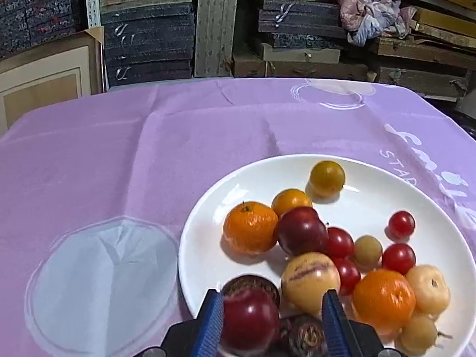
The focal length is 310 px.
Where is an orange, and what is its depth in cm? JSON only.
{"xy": [250, 223], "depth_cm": 24.3}
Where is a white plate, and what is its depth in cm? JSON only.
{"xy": [373, 193], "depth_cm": 32.2}
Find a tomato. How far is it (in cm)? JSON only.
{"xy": [398, 257], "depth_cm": 23.9}
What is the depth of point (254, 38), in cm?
119.7
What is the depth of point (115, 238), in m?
0.276
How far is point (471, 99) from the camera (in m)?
1.468
